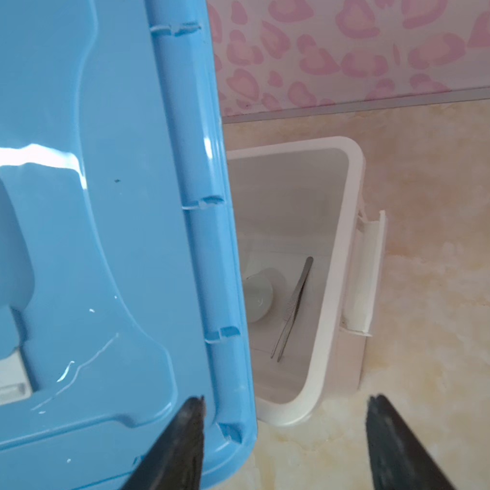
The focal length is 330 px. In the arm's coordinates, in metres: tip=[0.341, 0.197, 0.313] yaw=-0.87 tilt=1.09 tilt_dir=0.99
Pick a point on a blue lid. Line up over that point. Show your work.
Blue lid: pixel (29, 218)
Going straight down, the gripper lands at: (426, 432)
Gap right in the image ~ -0.109 m
Gap up in the image ~ 0.075 m
Image right, in the arm's axes = (cos(yaw), sin(yaw)) = (cos(-0.87), sin(-0.87)) = (0.645, -0.764)
Image up, in the arm's axes = (-sin(yaw), cos(yaw)) = (0.764, 0.645)
Move = gap right * image right + gap up * image up = -0.109 * (0.645, -0.764) + 0.075 * (0.764, 0.645) = (-0.013, 0.132) m
New position = tip + move = (0.341, 0.197) + (-0.013, 0.132) = (0.328, 0.329) m
Length of the move = sqrt((-0.013)**2 + 0.132**2) = 0.133 m
Lined up before moving (within 0.02 m)? 0.133 >= 0.02, so no
